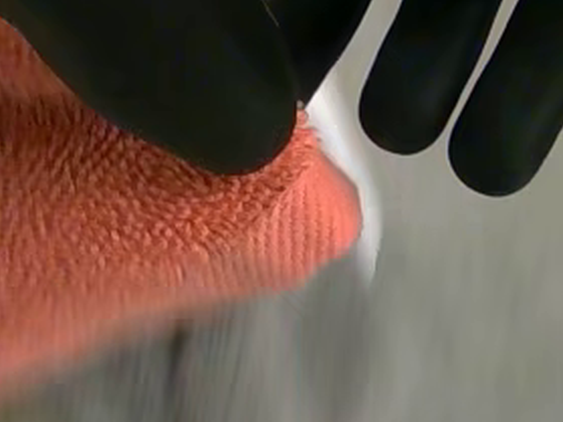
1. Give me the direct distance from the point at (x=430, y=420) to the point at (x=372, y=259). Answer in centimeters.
approx. 17.7 cm
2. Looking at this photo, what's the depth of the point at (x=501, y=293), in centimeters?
approx. 68.0 cm
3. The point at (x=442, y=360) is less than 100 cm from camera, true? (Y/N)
Y
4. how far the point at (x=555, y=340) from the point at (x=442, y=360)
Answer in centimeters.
approx. 10.7 cm
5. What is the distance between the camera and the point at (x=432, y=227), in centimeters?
approx. 68.2 cm
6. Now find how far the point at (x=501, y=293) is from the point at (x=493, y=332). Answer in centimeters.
approx. 4.0 cm
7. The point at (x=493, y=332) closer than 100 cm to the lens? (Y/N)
Y
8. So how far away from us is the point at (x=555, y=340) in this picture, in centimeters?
approx. 67.5 cm
